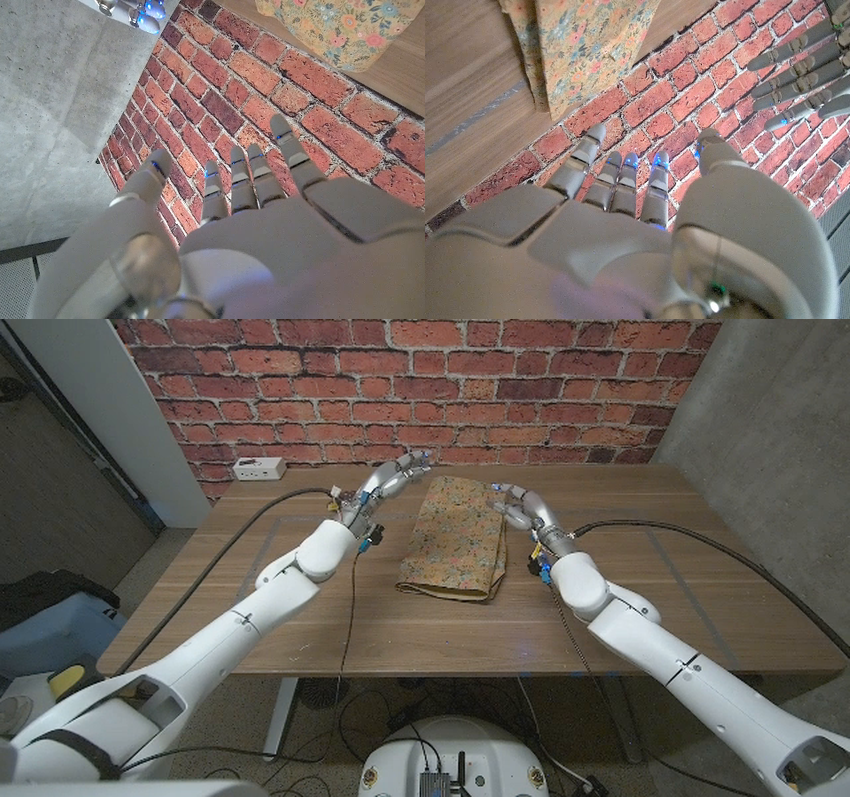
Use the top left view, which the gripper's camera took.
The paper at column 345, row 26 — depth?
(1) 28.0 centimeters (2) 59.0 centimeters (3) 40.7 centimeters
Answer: (1)
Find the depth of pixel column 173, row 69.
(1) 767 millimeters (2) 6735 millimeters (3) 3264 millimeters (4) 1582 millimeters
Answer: (1)
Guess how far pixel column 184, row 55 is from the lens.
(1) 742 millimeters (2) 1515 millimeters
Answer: (1)
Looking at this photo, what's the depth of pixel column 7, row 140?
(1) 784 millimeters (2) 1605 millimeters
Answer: (1)
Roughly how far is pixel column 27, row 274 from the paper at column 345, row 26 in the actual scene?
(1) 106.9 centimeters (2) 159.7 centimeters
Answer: (2)
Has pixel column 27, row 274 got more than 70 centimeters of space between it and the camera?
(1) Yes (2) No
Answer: (1)
